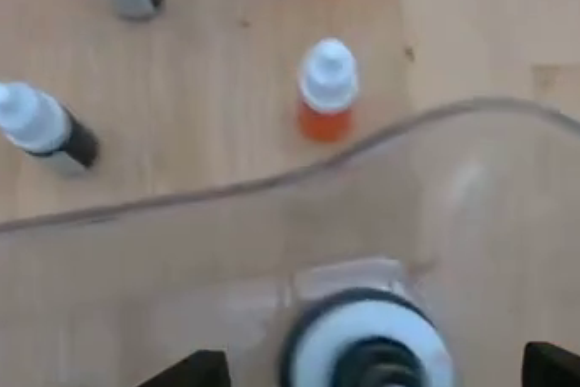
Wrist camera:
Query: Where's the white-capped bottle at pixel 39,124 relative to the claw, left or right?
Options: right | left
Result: left
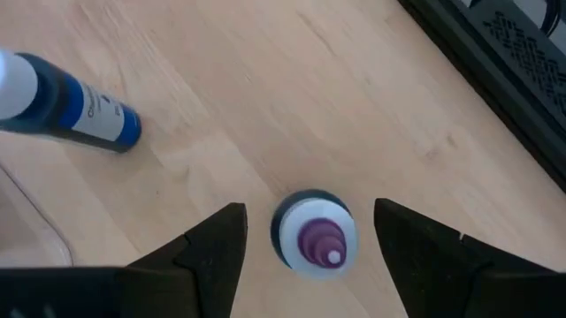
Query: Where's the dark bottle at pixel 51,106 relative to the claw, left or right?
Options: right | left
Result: left
